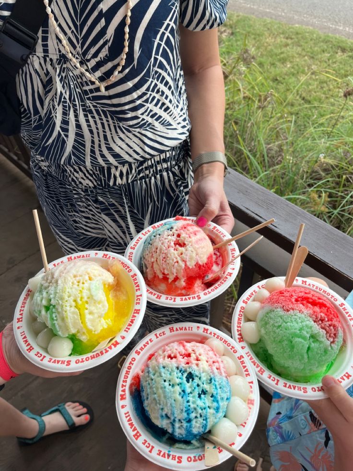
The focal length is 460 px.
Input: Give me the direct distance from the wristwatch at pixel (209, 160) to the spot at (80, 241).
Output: 27.7 centimeters
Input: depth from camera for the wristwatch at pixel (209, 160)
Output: 76.5 centimeters
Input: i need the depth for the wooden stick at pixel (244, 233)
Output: 68.3 centimeters
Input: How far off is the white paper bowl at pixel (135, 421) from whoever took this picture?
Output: 59.1 centimeters
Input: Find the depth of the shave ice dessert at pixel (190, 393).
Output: 58.7 centimeters
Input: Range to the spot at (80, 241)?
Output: 83.5 centimeters
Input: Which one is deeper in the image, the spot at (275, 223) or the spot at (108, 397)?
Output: the spot at (108, 397)
